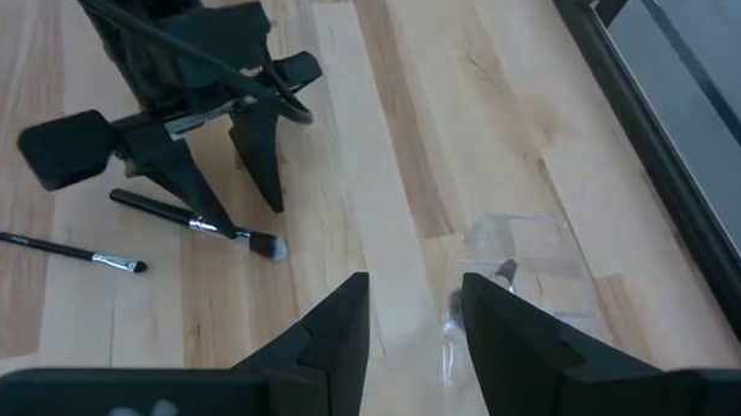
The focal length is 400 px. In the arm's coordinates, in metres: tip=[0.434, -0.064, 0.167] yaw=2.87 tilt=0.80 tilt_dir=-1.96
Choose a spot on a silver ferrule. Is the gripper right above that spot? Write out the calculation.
Silver ferrule: pixel (123, 264)
Going straight down, the gripper lands at: (363, 354)
Error right in the image ≈ -0.170 m
Error up in the image ≈ 0.058 m
Image right, in the arm's axes = (cos(yaw), sin(yaw)) = (cos(2.87), sin(2.87)) = (-0.963, 0.268)
Image up, in the arm's axes = (-sin(yaw), cos(yaw)) = (-0.268, -0.963)
Move = error right × image right + error up × image up = -0.170 × (-0.963, 0.268) + 0.058 × (-0.268, -0.963) = (0.148, -0.101) m
Goal = tip + move = (0.434, -0.064) + (0.148, -0.101) = (0.582, -0.165) m
Length of the move = √(0.148² + (-0.101)²) = 0.179 m
Lined up (within 0.02 m)? 0.179 ≥ 0.02, so no
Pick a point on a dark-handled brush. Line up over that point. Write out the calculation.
Dark-handled brush: pixel (267, 244)
Going straight down, the gripper lands at: (363, 354)
Error right in the image ≈ -0.072 m
Error up in the image ≈ 0.075 m
Image right, in the arm's axes = (cos(yaw), sin(yaw)) = (cos(2.87), sin(2.87)) = (-0.963, 0.268)
Image up, in the arm's axes = (-sin(yaw), cos(yaw)) = (-0.268, -0.963)
Move = error right × image right + error up × image up = -0.072 × (-0.963, 0.268) + 0.075 × (-0.268, -0.963) = (0.049, -0.092) m
Goal = tip + move = (0.434, -0.064) + (0.049, -0.092) = (0.483, -0.156) m
Length of the move = √(0.049² + (-0.092)²) = 0.104 m
Lined up to begin with (within 0.02 m)? 0.104 ≥ 0.02, so no
